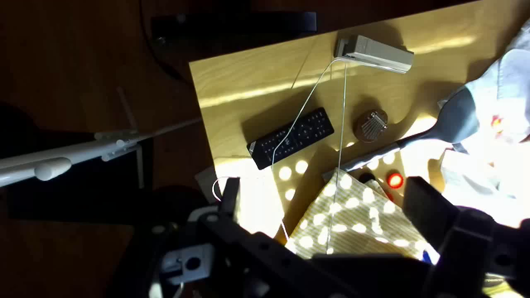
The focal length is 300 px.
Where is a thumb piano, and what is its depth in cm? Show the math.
Position in the image: (371, 125)
Opposite edges: (355, 137), (386, 113)
Span in pixels = sqrt((386 - 355)^2 + (137 - 113)^2) = 39 px
Actual span ≈ 7.1 cm
Distance from the camera = focal length * actual span / span in pixels = 300 * 7.1 / 39 = 54.6 cm
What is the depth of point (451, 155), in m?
0.60
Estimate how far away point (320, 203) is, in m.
0.56
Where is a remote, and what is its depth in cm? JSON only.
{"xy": [292, 138], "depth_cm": 55.6}
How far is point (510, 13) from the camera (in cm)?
57.4
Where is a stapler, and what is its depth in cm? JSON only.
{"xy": [379, 53], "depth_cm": 52.8}
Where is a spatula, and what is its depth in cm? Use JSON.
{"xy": [454, 119], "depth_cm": 57.4}
